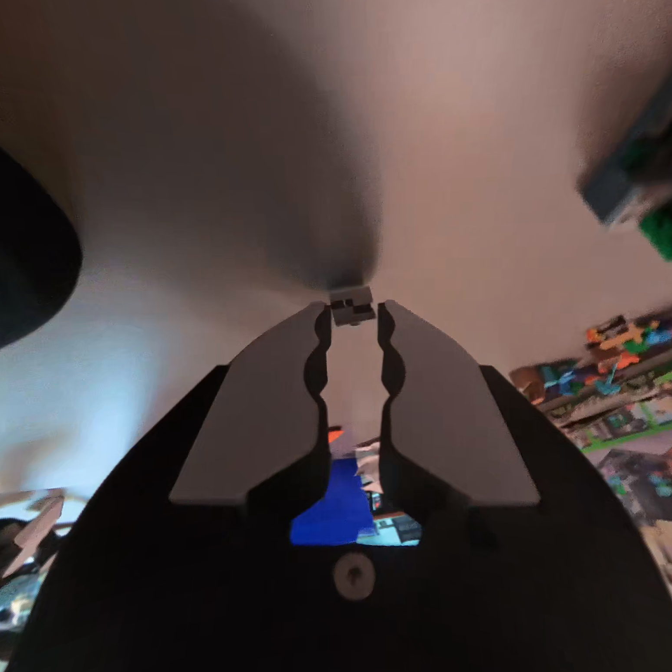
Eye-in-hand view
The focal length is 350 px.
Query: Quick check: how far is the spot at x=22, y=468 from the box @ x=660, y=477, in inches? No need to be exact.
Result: roughly 23 inches
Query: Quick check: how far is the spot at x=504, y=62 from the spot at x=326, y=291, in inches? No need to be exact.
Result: roughly 4 inches
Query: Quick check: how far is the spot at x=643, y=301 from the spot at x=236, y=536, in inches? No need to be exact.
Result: roughly 10 inches
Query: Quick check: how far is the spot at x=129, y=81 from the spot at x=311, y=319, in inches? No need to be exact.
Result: roughly 3 inches
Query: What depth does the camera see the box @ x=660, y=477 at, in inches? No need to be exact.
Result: roughly 14 inches
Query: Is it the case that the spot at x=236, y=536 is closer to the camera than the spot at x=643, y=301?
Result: yes
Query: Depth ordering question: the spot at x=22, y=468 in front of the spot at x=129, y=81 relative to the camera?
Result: no
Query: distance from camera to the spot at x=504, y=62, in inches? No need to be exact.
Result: roughly 3 inches
